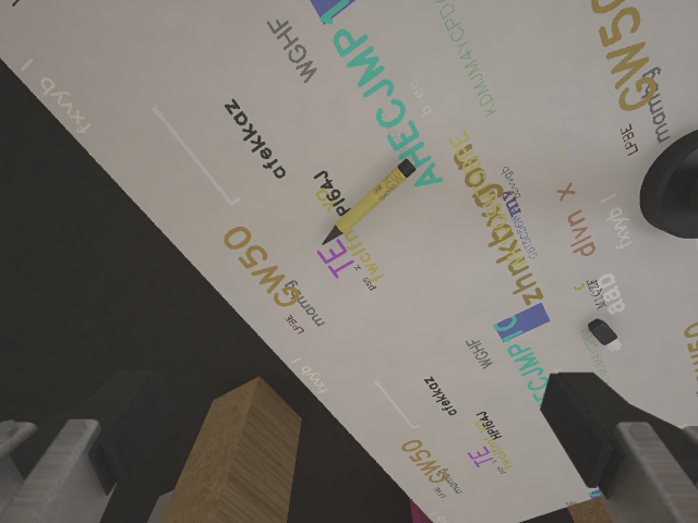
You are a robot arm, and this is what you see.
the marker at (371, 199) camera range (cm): 29.3
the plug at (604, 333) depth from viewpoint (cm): 35.4
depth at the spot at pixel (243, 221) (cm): 31.5
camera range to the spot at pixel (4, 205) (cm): 119.5
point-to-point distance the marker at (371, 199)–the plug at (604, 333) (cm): 27.4
